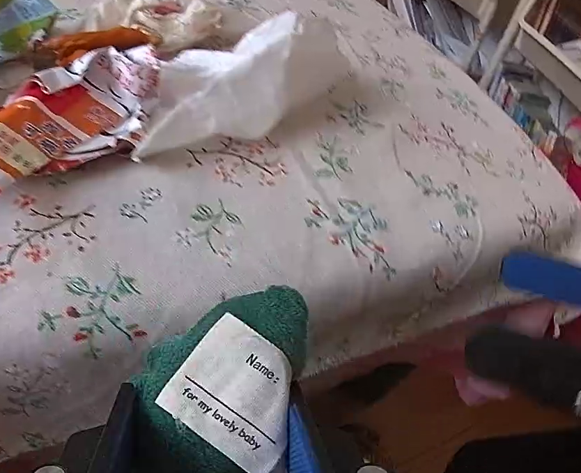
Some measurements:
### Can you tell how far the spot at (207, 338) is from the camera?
approximately 0.106 m

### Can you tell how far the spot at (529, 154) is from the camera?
approximately 0.320 m

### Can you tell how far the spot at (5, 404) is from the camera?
approximately 0.141 m

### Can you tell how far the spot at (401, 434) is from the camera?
approximately 0.587 m

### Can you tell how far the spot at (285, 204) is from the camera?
approximately 0.213 m

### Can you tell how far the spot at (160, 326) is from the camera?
approximately 0.158 m

